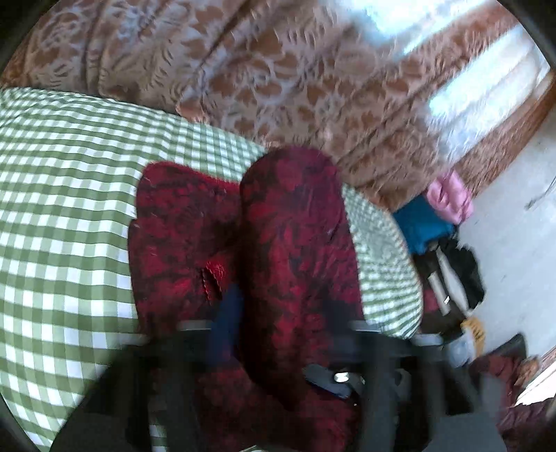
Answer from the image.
The camera's distance to pixel (116, 113) comes out to 9 inches.
The real-world distance between pixel (113, 224) and pixel (178, 131) is approximately 9 inches.
Straight-line distance, pixel (200, 222) to pixel (116, 113): 10 inches.
The real-world distance between pixel (187, 302) and pixel (193, 116) is approximately 15 inches.
Of pixel (200, 222) and pixel (187, 302), the camera is farther from pixel (200, 222).
Pixel (113, 224) is at a depth of 7 inches.
From the viewpoint of this photo, pixel (401, 209) is 37 inches away.
Of pixel (193, 116) and pixel (178, 131), nearest the camera position is pixel (178, 131).
